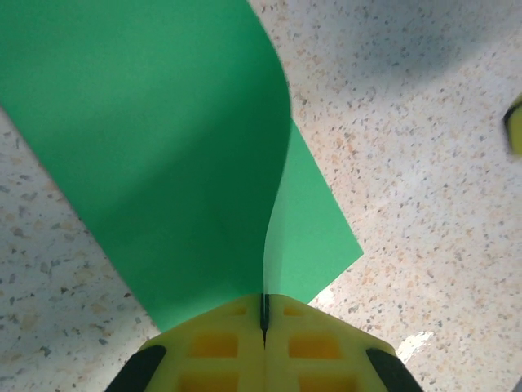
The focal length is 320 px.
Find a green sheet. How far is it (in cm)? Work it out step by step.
Pixel: (151, 105)
Edges: (62, 191), (288, 93)
Size in pixels = √((288 - 62)² + (191 - 93)²) = 246 px
Physical size ≈ 9.9 cm
Distance from the camera = focal length × physical size / size in pixels = 320 × 9.9 / 246 = 12.9 cm
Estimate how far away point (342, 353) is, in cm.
6.4
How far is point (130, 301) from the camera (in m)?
0.12
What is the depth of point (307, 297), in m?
0.15
